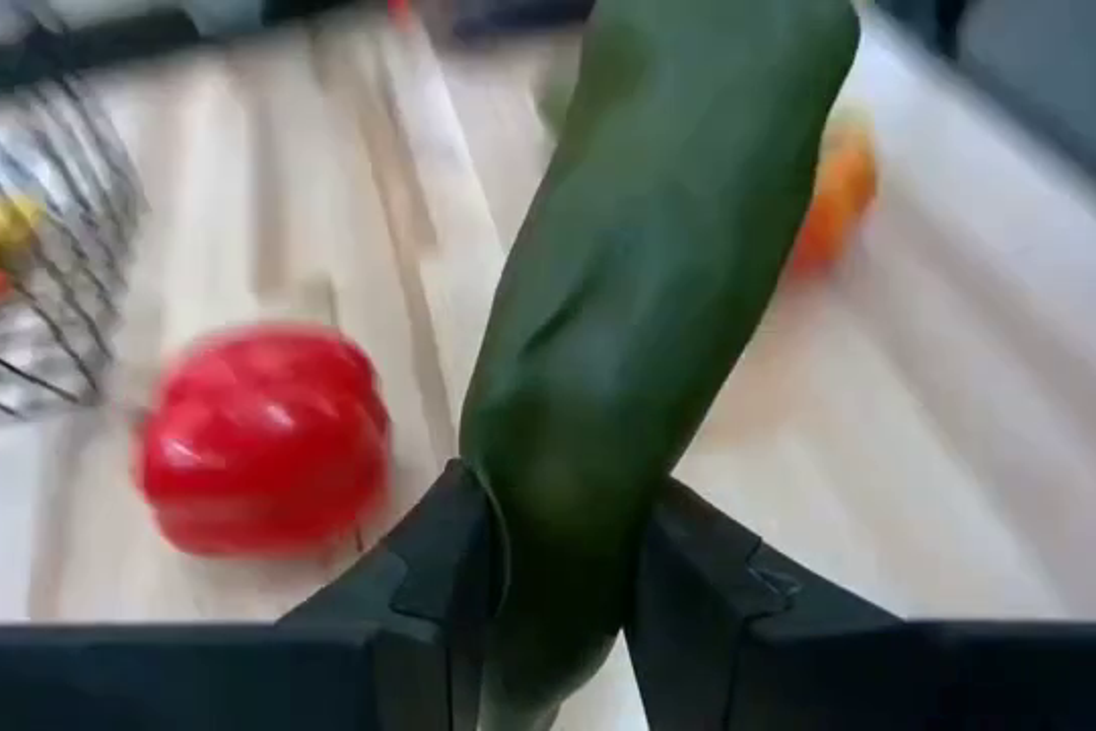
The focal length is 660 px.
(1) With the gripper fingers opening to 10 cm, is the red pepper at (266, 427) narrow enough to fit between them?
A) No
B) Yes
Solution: B) Yes
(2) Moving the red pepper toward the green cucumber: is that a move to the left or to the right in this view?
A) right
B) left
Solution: A) right
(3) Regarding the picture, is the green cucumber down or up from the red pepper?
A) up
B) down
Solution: A) up
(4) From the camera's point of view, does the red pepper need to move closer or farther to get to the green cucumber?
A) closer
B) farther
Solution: A) closer
